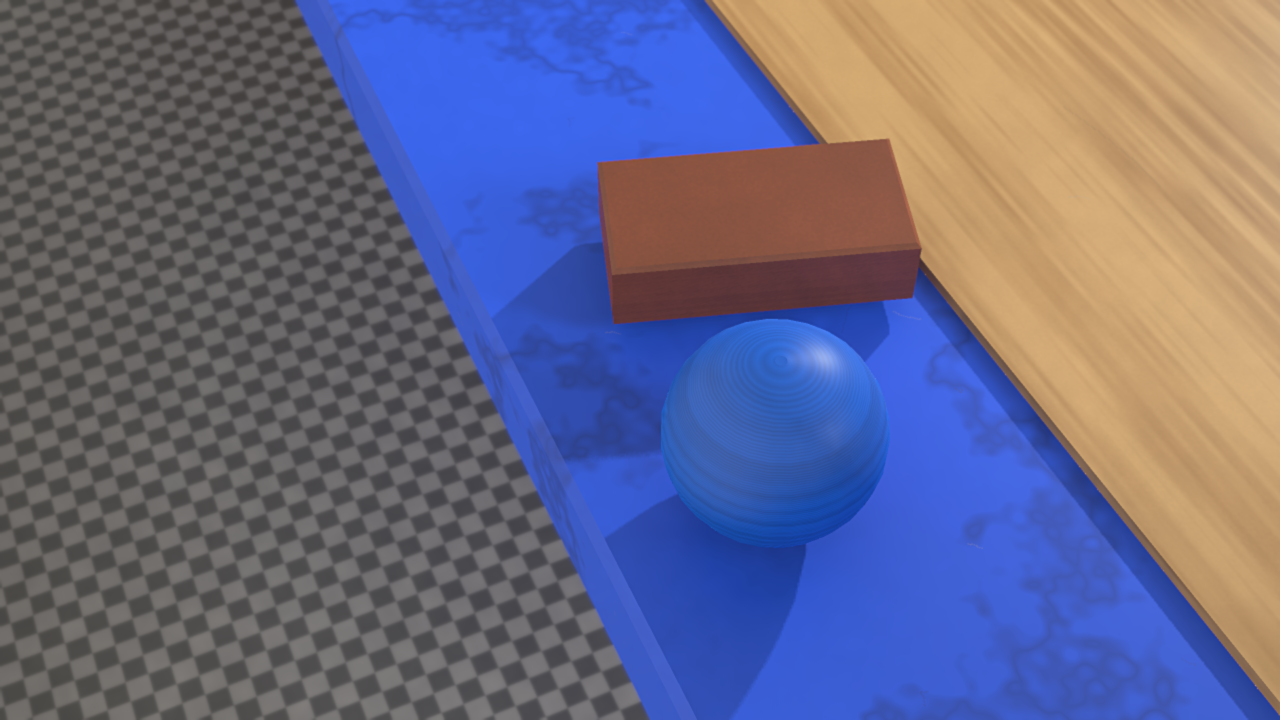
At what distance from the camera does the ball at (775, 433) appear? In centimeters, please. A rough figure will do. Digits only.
27

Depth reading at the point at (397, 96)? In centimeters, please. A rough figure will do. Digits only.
37

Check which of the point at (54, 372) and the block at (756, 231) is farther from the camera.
point at (54, 372)

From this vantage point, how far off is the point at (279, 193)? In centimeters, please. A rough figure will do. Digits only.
139

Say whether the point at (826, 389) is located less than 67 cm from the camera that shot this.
Yes.

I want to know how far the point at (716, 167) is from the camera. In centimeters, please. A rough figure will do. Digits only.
33

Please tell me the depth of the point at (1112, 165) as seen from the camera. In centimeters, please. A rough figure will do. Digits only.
35

